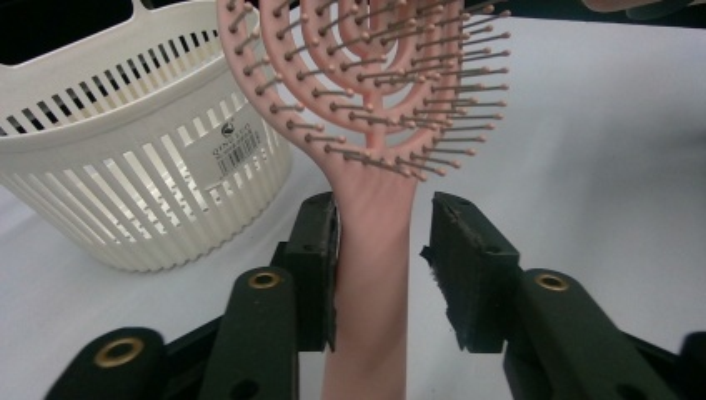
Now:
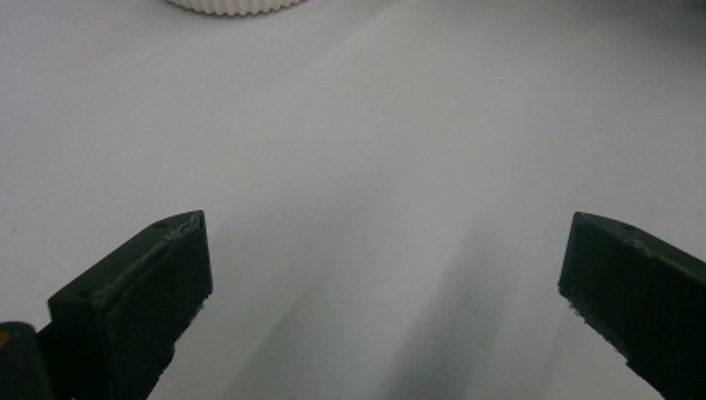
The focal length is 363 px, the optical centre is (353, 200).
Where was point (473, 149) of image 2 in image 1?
out of view
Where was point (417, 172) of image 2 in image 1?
out of view
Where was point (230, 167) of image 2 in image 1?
out of view
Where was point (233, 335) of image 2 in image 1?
out of view
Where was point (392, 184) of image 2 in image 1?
out of view
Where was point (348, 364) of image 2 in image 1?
out of view
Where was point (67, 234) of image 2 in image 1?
out of view
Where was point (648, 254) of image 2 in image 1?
on the gripper
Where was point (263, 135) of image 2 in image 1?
out of view
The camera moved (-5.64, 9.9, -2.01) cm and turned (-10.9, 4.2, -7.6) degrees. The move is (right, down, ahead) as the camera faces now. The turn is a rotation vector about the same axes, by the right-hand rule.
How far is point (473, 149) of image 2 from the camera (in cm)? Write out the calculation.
Same point in image 1: out of view, so can't triangulate
Depth ≈ 17.6 cm
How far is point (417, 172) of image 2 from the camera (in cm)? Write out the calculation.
Same point in image 1: out of view, so can't triangulate
Depth ≈ 16.6 cm
